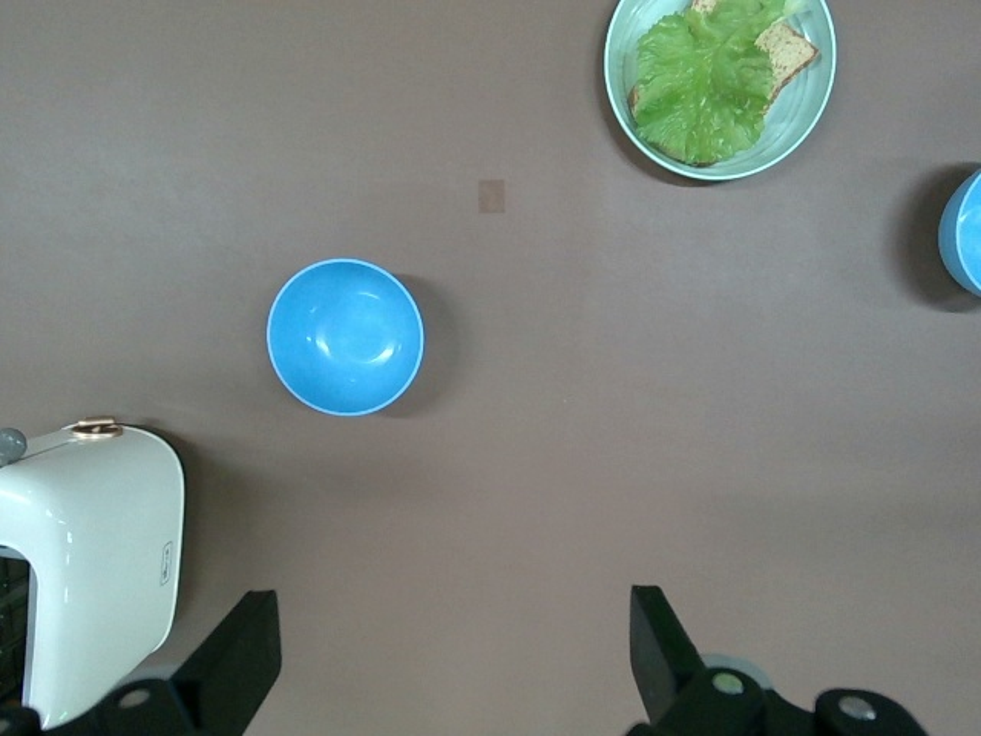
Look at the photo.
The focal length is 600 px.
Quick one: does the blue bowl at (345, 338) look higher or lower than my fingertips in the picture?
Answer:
higher
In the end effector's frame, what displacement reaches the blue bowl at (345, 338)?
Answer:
left by 13.0 centimetres, then up by 6.2 centimetres, then forward by 39.5 centimetres
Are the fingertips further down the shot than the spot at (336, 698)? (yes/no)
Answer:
no
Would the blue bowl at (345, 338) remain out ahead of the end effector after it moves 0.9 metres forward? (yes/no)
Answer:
no
